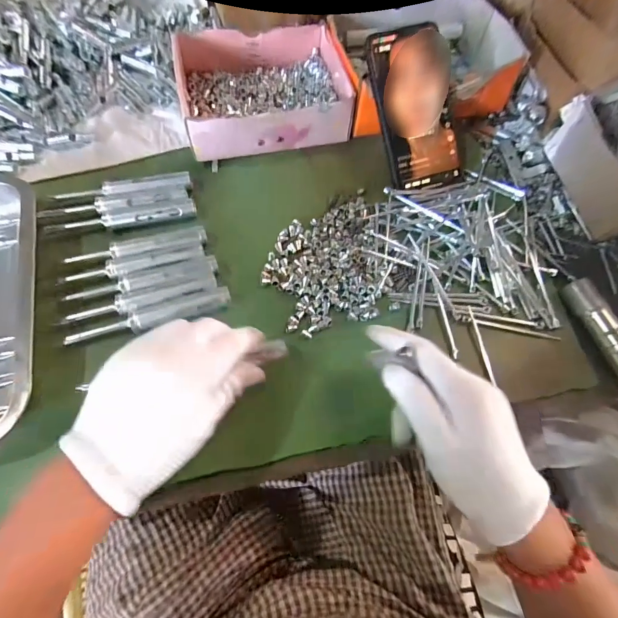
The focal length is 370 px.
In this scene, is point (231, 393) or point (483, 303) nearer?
point (231, 393)

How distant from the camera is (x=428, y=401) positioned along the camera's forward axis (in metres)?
0.233

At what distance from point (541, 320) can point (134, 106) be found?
494mm

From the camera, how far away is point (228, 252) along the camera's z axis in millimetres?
375

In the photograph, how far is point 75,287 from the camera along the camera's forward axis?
1.133ft

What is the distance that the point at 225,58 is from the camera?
16.59 inches

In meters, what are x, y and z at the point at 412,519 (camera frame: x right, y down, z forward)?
(0.104, 0.212, 0.367)

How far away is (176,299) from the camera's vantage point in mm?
332

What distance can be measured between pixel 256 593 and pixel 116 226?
37.8 cm

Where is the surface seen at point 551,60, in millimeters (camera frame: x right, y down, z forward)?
(270, -276, 406)

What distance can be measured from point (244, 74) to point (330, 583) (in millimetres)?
556

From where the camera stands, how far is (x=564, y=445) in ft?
1.737

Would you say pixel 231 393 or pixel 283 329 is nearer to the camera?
pixel 231 393

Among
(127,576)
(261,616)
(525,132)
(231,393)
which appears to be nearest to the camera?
(231,393)

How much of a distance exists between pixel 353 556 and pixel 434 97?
478 millimetres

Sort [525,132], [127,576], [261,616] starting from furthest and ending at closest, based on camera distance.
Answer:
[525,132]
[127,576]
[261,616]

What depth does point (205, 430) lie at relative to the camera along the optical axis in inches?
9.36

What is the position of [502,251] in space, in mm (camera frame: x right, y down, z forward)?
(184, -55, 347)

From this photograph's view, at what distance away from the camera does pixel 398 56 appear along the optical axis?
1.151 ft

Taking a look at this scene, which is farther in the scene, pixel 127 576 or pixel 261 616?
pixel 127 576

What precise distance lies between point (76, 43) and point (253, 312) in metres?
0.399

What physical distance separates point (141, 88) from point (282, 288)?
320 millimetres

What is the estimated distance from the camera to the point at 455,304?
339 mm
